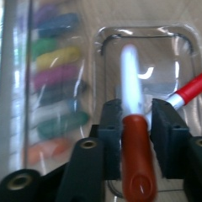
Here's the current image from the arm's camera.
Which object, pixel column 69, row 14 or the dark red cap @ column 136, row 160, has more distance to the camera?
(a) pixel column 69, row 14 (b) the dark red cap @ column 136, row 160
Answer:
a
Is pixel column 110, row 62 at less than 270 millimetres from the camera?
(a) No (b) Yes
Answer:
b
In the actual world, the dark red cap @ column 136, row 160 is how far from pixel column 59, row 109?
(a) 256 millimetres (b) 59 millimetres (c) 123 millimetres (d) 534 millimetres
Answer:
c
Let me know the depth of pixel column 39, row 89.
(a) 109 millimetres (b) 65 millimetres (c) 310 millimetres (d) 184 millimetres
Answer:
d
Now find how far pixel column 69, row 14 is from pixel column 39, row 89.
(a) 95 millimetres (b) 180 millimetres (c) 656 millimetres (d) 344 millimetres
Answer:
a
